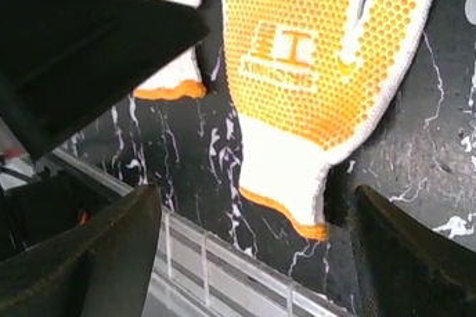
Does the ray from the fingers go within 4 centimeters of the glove near column 316, row 64? Yes or no?
Answer: no
In the direction the gripper is pointing, how far off is the glove near column 316, row 64?
Answer: 12.6 centimeters
